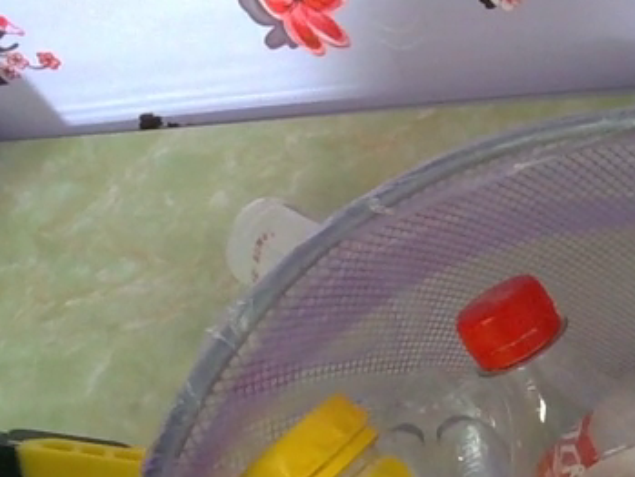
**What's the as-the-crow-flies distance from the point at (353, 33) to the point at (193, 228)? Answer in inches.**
Around 8.3 in

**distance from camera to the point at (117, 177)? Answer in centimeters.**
Around 70.0 cm

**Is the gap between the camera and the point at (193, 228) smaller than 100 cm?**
Yes

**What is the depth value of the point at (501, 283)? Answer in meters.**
Around 0.233 m

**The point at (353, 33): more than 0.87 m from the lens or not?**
No

